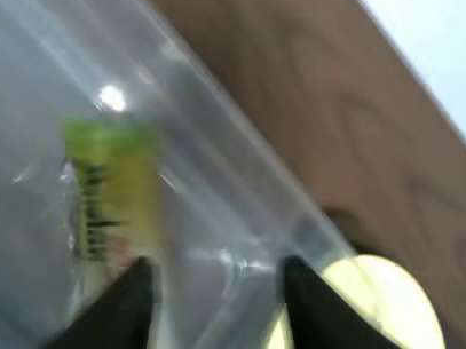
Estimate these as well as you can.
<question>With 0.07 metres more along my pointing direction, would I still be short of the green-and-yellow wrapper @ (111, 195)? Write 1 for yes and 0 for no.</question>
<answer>1</answer>
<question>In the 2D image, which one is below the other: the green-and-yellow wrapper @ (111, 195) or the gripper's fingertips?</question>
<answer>the gripper's fingertips</answer>
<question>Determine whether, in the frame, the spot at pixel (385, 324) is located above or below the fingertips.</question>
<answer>below</answer>
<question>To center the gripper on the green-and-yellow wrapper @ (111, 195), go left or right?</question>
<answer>left</answer>
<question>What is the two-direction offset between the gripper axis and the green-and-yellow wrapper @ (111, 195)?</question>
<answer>left by 0.058 metres and down by 0.047 metres</answer>
